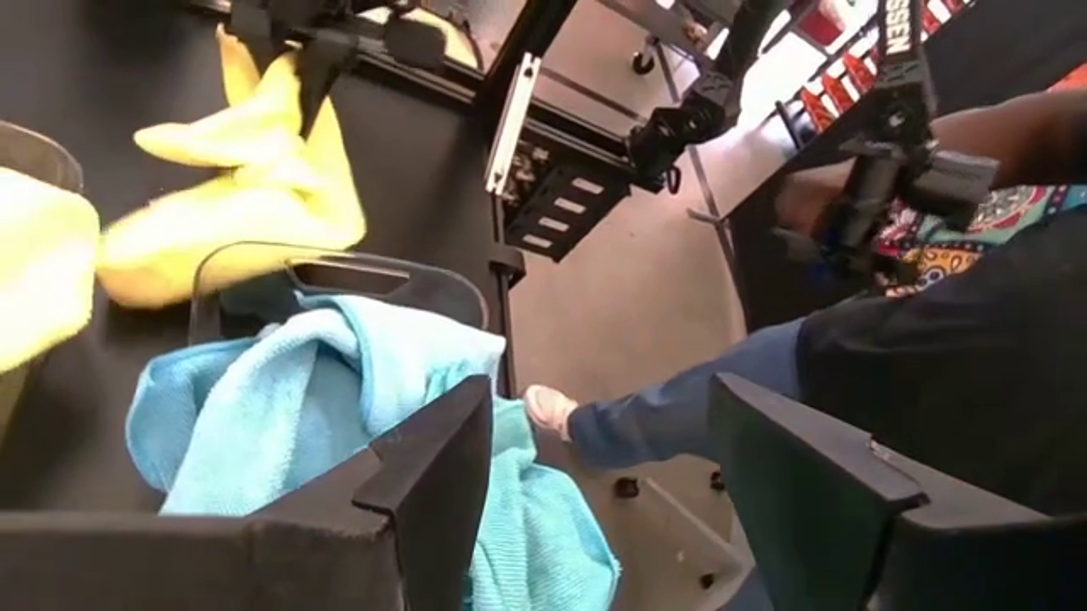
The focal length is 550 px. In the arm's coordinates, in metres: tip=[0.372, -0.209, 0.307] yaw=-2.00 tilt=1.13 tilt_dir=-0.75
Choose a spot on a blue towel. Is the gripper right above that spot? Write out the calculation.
Blue towel: pixel (259, 409)
Spot straight below the gripper: below the image
Error right in the image: about -0.051 m
Error up in the image: about 0.061 m
Image right, in the arm's axes = (cos(yaw), sin(yaw)) = (cos(-2.00), sin(-2.00)) = (-0.416, -0.909)
Image up, in the arm's axes = (-sin(yaw), cos(yaw)) = (0.909, -0.416)
Move = error right * image right + error up * image up = -0.051 * (-0.416, -0.909) + 0.061 * (0.909, -0.416) = (0.077, 0.021) m
Target = tip + move = (0.372, -0.209) + (0.077, 0.021) = (0.449, -0.188) m
Length of the move = sqrt(0.077^2 + 0.021^2) = 0.080 m
Lined up (within 0.02 m)? 0.080 >= 0.02, so no
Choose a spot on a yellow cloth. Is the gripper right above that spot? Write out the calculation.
Yellow cloth: pixel (46, 218)
Spot straight below the gripper: below the image
Error right in the image: about -0.160 m
Error up in the image: about 0.131 m
Image right, in the arm's axes = (cos(yaw), sin(yaw)) = (cos(-2.00), sin(-2.00)) = (-0.416, -0.909)
Image up, in the arm's axes = (-sin(yaw), cos(yaw)) = (0.909, -0.416)
Move = error right * image right + error up * image up = -0.160 * (-0.416, -0.909) + 0.131 * (0.909, -0.416) = (0.186, 0.091) m
Target = tip + move = (0.372, -0.209) + (0.186, 0.091) = (0.558, -0.118) m
Length of the move = sqrt(0.186^2 + 0.091^2) = 0.207 m
Lined up (within 0.02 m)? 0.207 >= 0.02, so no
